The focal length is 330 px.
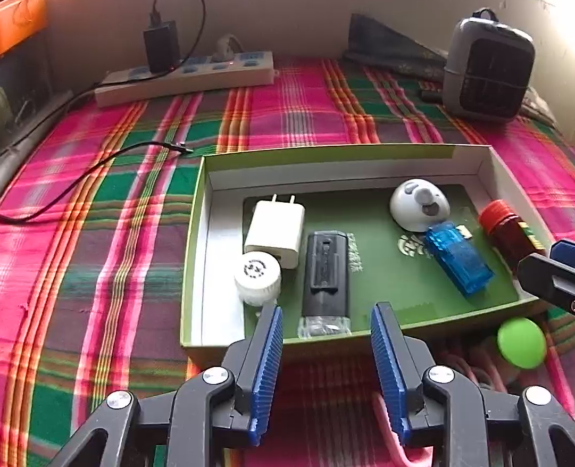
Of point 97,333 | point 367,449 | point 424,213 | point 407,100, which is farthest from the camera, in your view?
point 407,100

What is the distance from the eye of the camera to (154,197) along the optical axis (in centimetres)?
25.6

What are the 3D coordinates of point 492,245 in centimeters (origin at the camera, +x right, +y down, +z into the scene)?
(15.4, 1.0, 21.3)

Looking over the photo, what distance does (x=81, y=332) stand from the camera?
0.177 metres

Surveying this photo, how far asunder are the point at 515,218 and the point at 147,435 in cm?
24.2

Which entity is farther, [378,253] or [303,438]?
[378,253]

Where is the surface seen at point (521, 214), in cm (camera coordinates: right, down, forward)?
(17.9, -1.4, 20.6)

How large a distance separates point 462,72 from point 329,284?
30.9 centimetres

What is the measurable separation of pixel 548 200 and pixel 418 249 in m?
0.183

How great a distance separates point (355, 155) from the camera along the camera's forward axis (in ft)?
0.792

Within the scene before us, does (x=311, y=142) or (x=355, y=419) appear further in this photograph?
(x=311, y=142)

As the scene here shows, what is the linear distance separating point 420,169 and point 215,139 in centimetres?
19.1

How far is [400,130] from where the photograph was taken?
0.321m

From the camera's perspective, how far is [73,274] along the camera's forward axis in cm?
20.6

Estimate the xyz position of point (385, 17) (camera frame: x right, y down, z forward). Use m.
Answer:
(0.146, -0.342, 0.420)

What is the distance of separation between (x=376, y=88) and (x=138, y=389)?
0.424 m

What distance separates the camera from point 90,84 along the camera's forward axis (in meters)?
0.456

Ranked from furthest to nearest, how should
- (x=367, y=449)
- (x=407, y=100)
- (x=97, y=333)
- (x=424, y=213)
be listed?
(x=407, y=100)
(x=424, y=213)
(x=97, y=333)
(x=367, y=449)

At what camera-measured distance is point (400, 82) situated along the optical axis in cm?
42.0

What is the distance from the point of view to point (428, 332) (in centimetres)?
15.0

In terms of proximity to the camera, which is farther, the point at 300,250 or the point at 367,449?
the point at 300,250

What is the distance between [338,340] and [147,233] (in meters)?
0.161

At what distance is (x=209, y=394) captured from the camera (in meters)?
0.074
